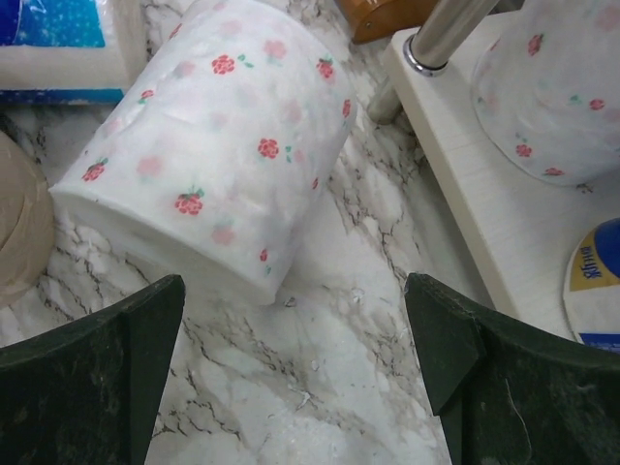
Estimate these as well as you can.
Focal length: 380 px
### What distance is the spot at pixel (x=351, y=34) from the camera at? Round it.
The spot at pixel (x=351, y=34) sits about 31 cm away.

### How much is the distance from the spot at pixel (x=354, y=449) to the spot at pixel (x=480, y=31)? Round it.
The distance is about 28 cm.

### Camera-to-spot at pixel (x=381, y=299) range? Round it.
Close to 26 cm.

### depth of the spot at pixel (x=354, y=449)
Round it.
Depth: 23 cm.

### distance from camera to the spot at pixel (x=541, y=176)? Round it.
It's 23 cm away.

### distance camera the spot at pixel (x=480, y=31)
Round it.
Maybe 25 cm.

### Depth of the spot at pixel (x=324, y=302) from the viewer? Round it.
Maybe 25 cm.

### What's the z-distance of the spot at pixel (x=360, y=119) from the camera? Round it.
I'd say 29 cm.

